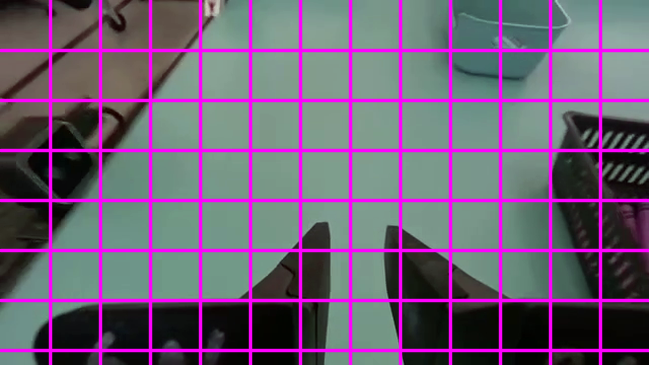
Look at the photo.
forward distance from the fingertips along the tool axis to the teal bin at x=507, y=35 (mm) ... 259
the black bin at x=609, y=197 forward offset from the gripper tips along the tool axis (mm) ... 67
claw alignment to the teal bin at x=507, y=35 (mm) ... right: 166, then up: 79
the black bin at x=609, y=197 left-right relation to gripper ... right
